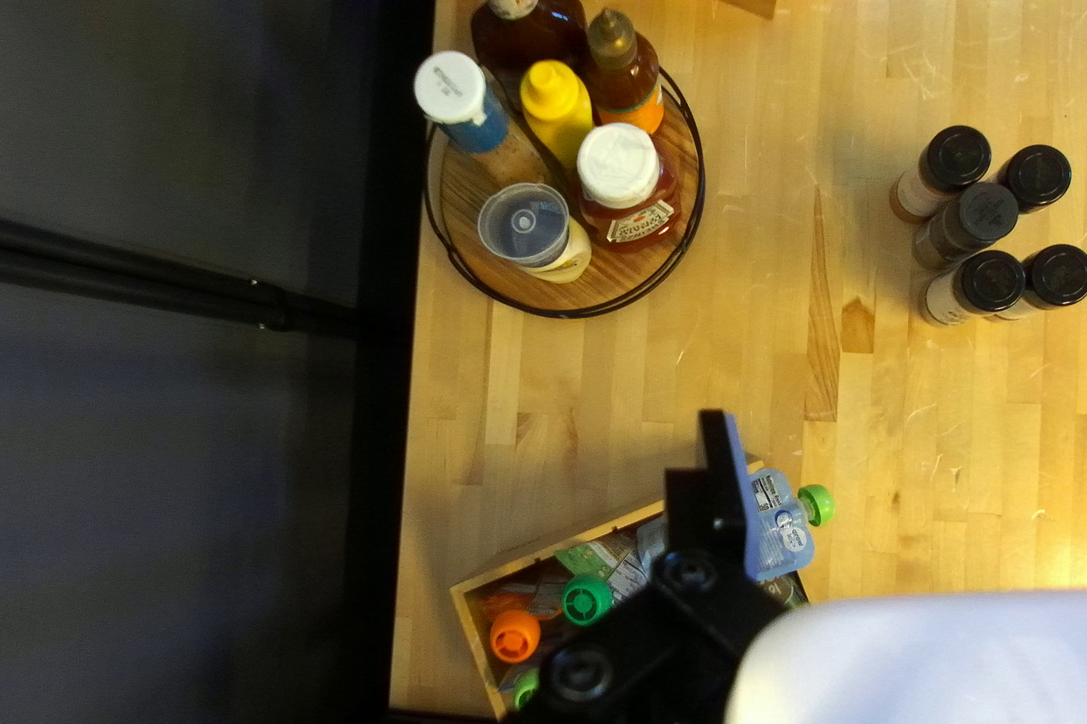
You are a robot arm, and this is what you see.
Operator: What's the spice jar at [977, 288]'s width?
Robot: roughly 41 millimeters
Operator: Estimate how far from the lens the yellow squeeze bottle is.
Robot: roughly 482 millimeters
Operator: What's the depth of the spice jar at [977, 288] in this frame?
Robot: roughly 517 millimeters
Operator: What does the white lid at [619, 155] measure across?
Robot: roughly 52 millimeters
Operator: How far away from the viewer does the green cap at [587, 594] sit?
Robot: roughly 481 millimeters
